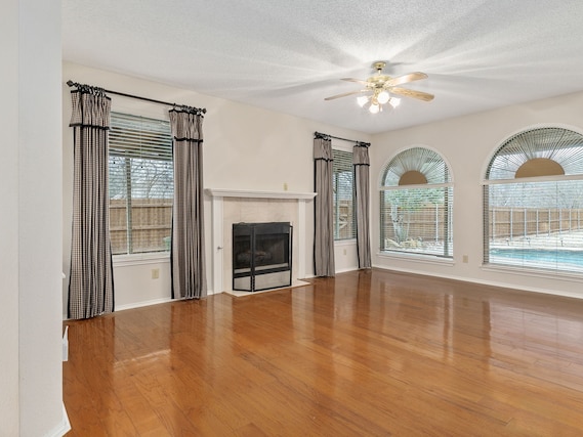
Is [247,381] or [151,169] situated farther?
[151,169]

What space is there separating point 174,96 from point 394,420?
4.27 meters

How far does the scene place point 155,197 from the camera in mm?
4481

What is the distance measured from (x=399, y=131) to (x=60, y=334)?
6.55m

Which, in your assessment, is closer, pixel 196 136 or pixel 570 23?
pixel 570 23

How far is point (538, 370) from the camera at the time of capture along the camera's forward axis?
8.94 ft

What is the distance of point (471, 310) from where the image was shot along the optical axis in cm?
433

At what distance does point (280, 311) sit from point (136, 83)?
3215 mm

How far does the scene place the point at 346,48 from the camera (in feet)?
11.6

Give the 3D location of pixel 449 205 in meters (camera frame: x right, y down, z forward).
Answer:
(2.74, -0.23, 6.40)

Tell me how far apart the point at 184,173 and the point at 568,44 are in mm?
4220

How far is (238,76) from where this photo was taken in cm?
423

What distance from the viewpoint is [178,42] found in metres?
3.38

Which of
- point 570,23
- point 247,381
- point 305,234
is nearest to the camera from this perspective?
point 247,381

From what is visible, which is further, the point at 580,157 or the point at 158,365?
the point at 580,157

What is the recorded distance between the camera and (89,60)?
3775 mm

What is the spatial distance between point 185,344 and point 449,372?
212 cm

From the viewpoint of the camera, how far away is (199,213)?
183 inches

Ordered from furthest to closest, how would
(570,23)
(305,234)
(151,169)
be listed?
(305,234)
(151,169)
(570,23)

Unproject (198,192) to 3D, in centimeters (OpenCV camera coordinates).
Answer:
(-121, -33, 466)

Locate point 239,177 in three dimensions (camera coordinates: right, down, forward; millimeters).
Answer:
(-768, -599, 5280)

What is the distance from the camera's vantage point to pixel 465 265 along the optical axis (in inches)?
241

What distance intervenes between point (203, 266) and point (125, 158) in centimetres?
164
